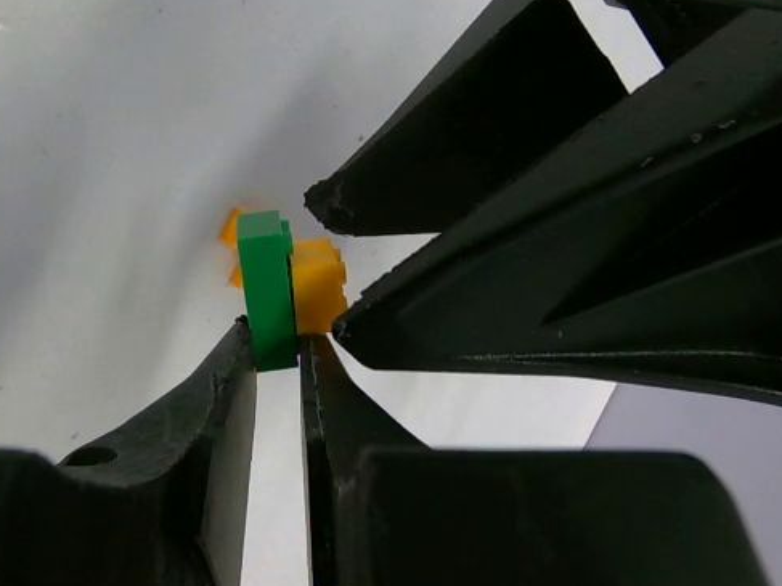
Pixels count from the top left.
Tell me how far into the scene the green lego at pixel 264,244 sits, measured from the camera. 0.127 metres
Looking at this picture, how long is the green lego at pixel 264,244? 0.034 metres
